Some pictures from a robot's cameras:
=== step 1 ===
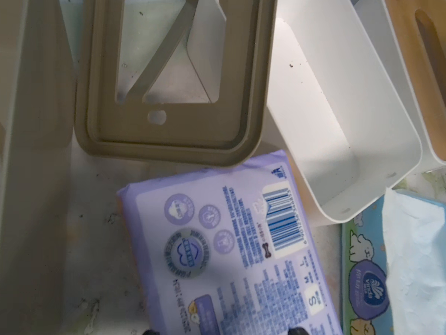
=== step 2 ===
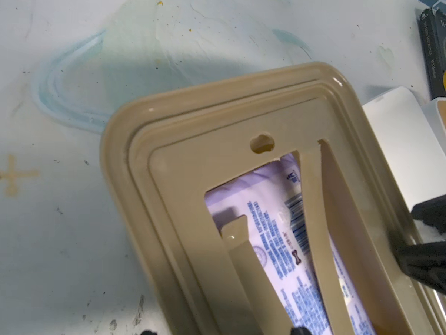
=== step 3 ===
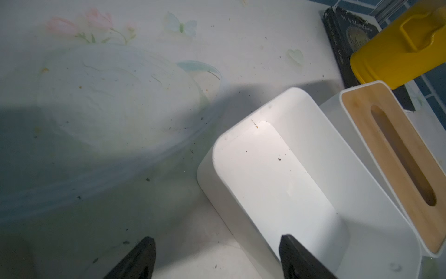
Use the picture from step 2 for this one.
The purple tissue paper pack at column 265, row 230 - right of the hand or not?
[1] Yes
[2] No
[1] Yes
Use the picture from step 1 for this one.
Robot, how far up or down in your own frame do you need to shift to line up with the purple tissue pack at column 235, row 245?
Up 0.6 in.
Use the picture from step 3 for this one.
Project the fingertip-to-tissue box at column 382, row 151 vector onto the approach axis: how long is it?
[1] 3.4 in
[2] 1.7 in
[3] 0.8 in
[1] 3.4 in
